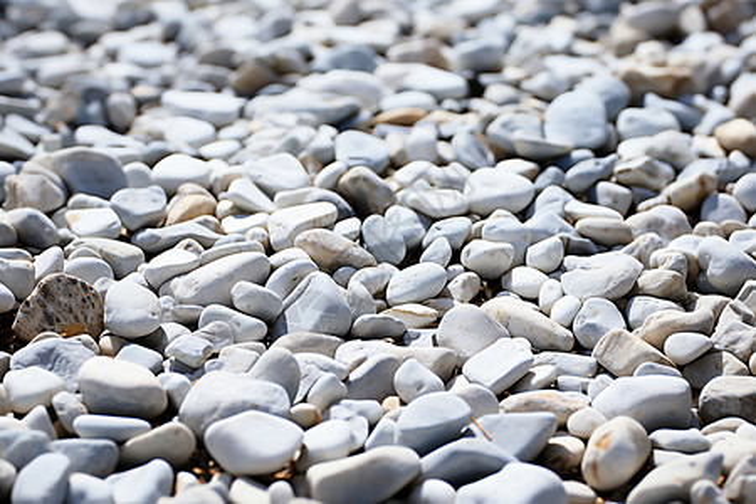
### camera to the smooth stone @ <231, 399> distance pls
0.524 m

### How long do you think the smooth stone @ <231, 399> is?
0.042 m

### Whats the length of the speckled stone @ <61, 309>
0.038 m

